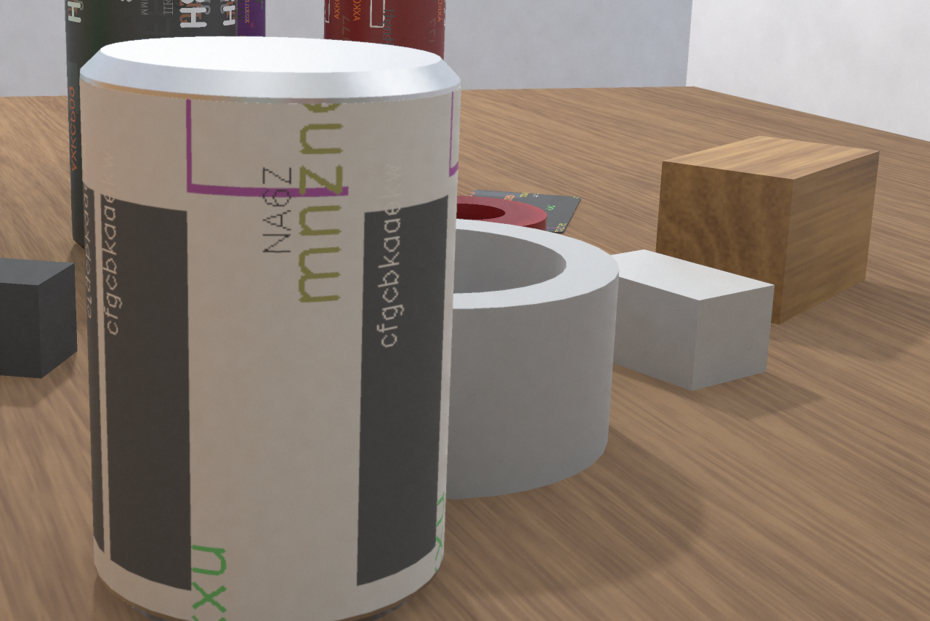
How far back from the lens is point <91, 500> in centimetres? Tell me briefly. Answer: Roughly 35.1 centimetres.
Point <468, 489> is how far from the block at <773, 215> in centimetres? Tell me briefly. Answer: Just about 20.5 centimetres.
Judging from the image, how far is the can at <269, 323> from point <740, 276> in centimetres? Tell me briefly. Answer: roughly 23.9 centimetres
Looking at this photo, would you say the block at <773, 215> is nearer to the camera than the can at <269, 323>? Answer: no
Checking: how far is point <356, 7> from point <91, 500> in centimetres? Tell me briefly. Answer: About 32.8 centimetres, straight-line.
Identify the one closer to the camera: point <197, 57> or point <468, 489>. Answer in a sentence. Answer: Point <197, 57> is the nearer one.
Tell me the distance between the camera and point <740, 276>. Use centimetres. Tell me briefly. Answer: Estimated at 47.2 centimetres.
